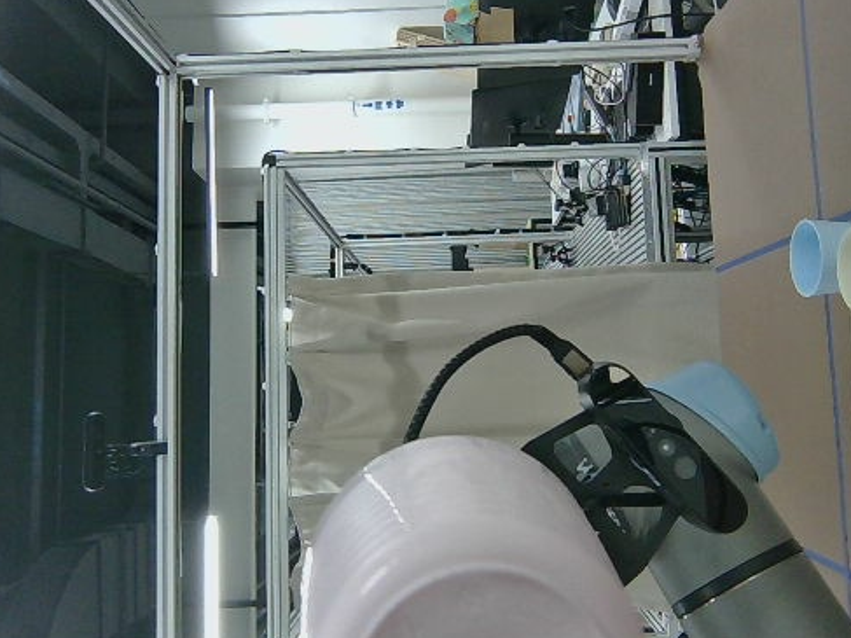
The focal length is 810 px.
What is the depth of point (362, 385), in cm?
192.6
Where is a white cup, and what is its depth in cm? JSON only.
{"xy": [463, 593], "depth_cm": 20.2}
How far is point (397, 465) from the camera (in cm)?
25.9
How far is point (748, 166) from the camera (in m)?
1.182
